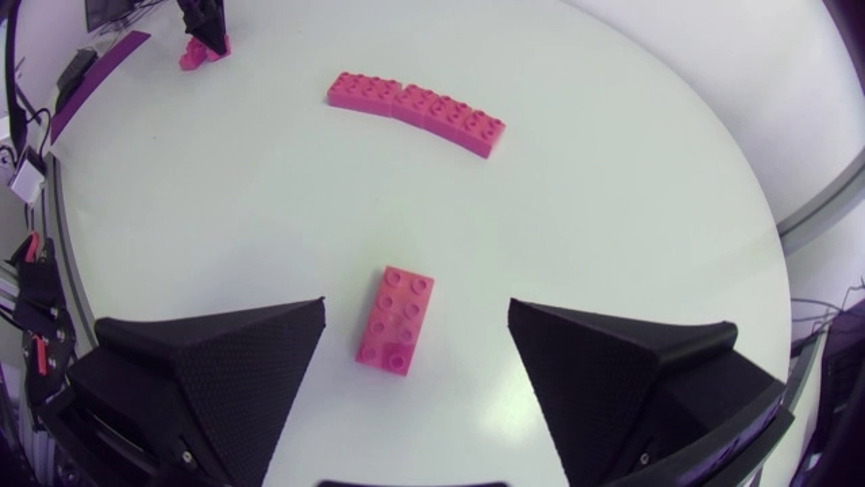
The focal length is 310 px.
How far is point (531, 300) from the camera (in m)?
0.204
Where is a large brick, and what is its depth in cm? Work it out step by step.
Position in the image: (395, 318)
Opposite edges: (368, 312), (421, 328)
Apparent span = √((421 − 368)² + (328 − 312)²) = 55 px
Real span ≈ 3.2 cm
Depth = focal length × real span ÷ apparent span = 310 × 3.2 ÷ 55 = 18.0 cm
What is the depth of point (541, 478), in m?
0.148
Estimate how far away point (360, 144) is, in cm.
25.1
